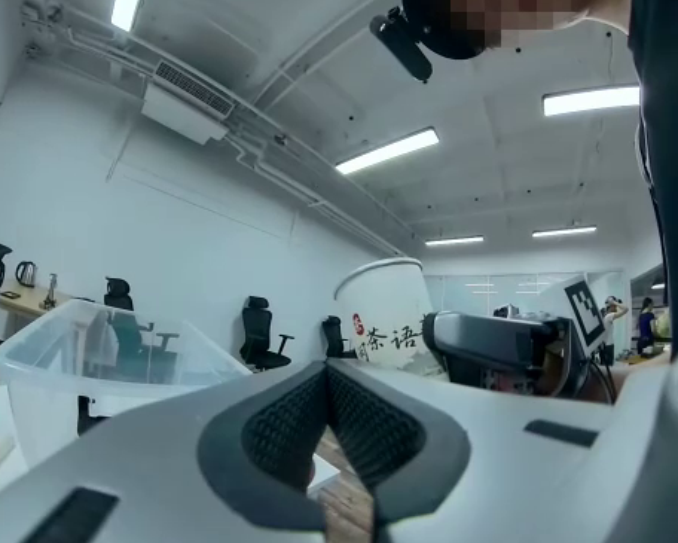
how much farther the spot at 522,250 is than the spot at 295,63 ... 9ft.
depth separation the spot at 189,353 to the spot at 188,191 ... 5ft.
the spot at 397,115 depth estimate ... 8ft.
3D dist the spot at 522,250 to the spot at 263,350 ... 18ft.
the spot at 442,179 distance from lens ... 12ft.
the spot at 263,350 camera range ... 9ft.
